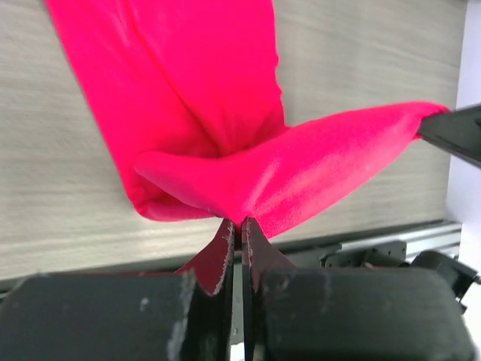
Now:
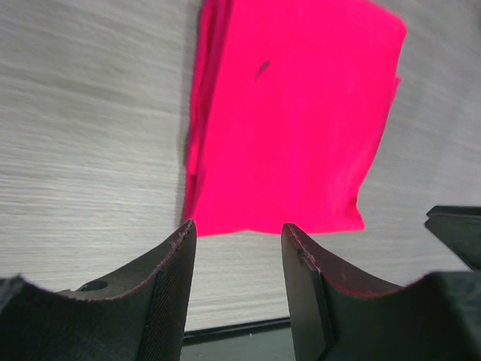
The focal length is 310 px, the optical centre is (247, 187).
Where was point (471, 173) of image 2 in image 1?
[400, 82]
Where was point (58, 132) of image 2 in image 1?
out of view
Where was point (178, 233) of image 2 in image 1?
on the gripper
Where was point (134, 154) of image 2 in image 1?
out of view
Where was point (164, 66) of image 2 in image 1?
out of view
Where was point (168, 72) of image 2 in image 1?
out of view
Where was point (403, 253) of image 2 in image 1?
hidden
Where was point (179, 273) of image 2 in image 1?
on the gripper
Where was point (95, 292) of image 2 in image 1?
on the gripper
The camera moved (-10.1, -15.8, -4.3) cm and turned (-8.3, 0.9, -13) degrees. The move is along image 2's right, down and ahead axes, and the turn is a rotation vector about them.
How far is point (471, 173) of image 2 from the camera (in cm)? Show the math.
Same point in image 1: (400, 82)
Lens distortion: small
With the camera's turn undone = (400, 82) rotated by (8.3, -0.9, 13) degrees = (428, 70)
Disparity in y = 70 − 173 = -103 px
Pixels from centre = 70 − 187 = -117 px
Depth = (focal length × move down − pixels from centre × move ahead) / disparity = (310 × (-15.8) − (-117) × (-4.3)) / (-103) = (-4898 − 503.1) / (-103) = -5401.1 / (-103) = 52.4 cm
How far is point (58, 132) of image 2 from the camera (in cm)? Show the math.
Same point in image 1: out of view, so can't triangulate
Depth by eye ≈ 21.8 cm
